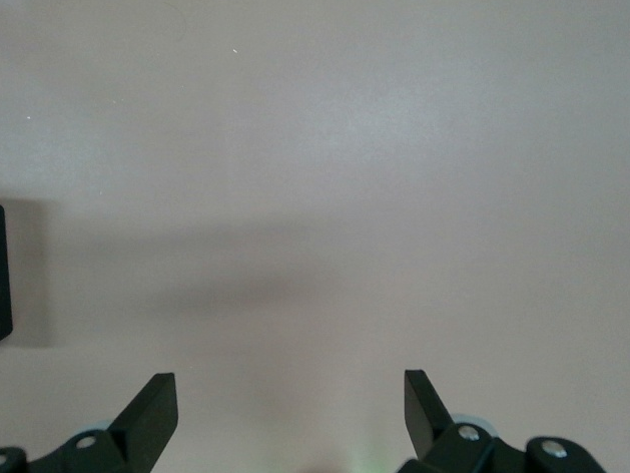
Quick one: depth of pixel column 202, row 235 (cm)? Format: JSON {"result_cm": 62.9}
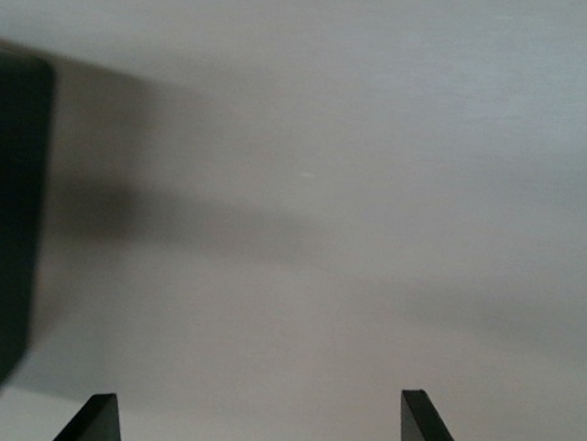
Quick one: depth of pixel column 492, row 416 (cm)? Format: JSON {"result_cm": 37.2}
